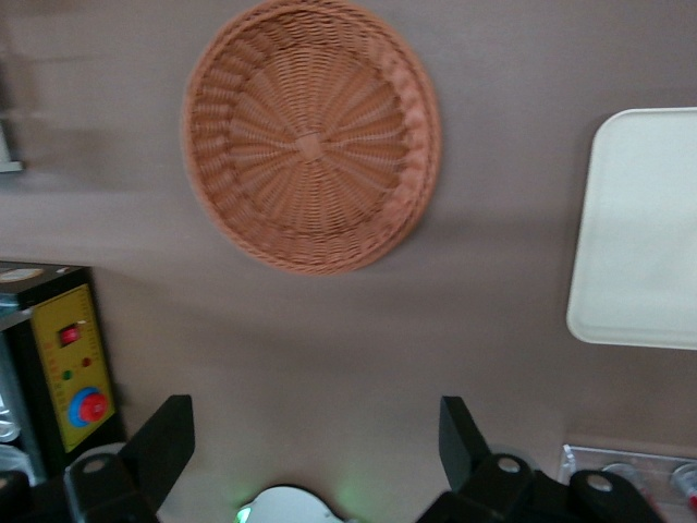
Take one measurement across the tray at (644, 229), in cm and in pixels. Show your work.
Real span ≈ 27.2 cm
Edge pixels: (631, 109), (631, 345)
Span in pixels = 345 - 109 = 236 px
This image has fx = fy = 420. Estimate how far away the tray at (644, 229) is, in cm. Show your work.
Depth = focal length * real span / span in pixels = 420 * 27.2 / 236 = 48.4 cm
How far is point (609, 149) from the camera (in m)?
0.45
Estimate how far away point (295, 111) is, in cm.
49.2
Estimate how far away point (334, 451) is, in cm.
65.0
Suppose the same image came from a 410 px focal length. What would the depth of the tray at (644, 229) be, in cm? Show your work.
Depth = focal length * real span / span in pixels = 410 * 27.2 / 236 = 47.3 cm
